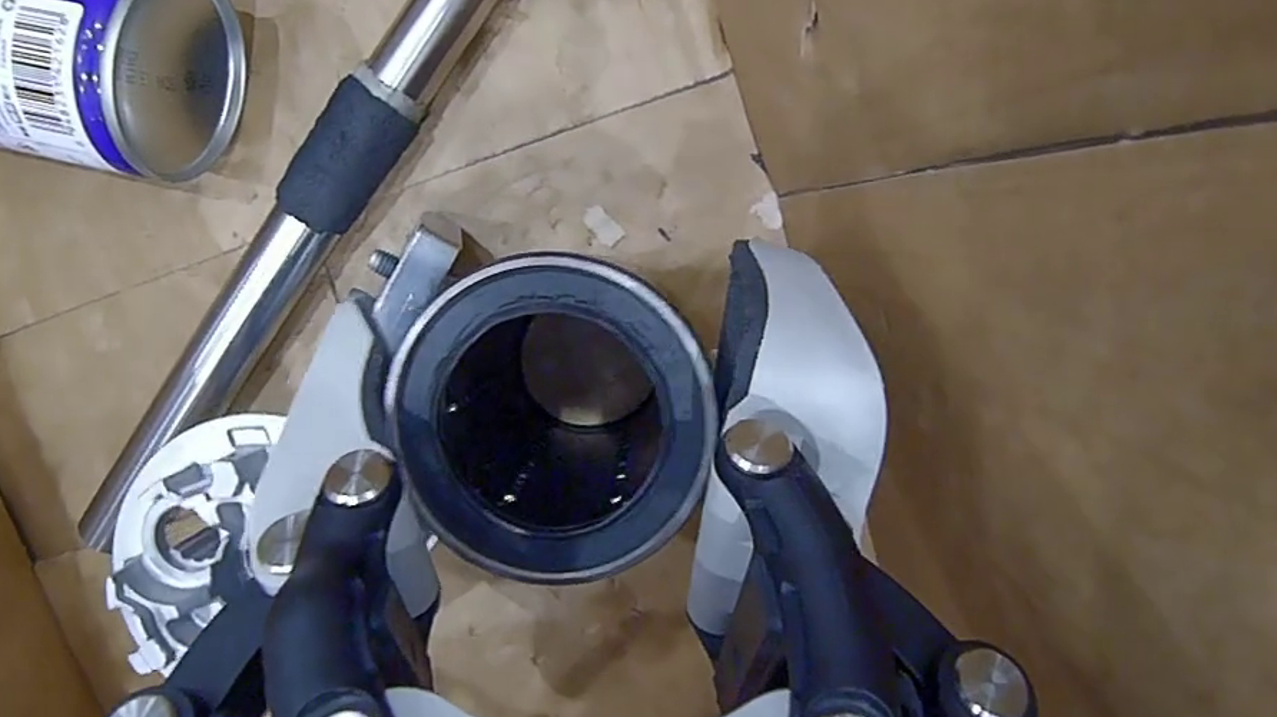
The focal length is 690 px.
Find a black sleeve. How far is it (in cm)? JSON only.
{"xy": [546, 547], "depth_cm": 11.0}
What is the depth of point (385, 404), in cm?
10.7
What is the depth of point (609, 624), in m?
0.180
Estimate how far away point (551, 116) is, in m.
0.164
